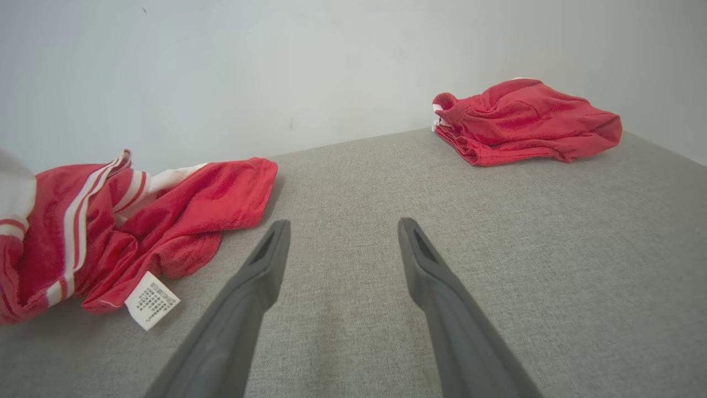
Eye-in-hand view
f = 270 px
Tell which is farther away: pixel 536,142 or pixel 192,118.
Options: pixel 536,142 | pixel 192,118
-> pixel 192,118
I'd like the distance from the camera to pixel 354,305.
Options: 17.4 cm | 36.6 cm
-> 17.4 cm
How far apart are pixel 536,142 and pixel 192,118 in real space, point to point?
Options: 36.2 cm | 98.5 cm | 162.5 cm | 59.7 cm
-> 59.7 cm
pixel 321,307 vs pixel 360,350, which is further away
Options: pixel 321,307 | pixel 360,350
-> pixel 321,307
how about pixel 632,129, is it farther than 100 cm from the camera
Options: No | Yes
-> No
